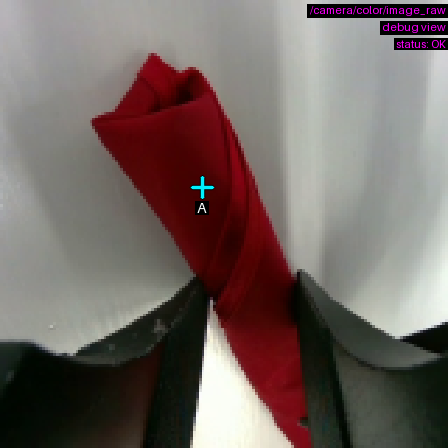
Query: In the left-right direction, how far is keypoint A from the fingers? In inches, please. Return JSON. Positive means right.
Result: {"right_in": -0.6}
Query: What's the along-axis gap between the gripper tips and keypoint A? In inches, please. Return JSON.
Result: {"answer_in": 0.3}
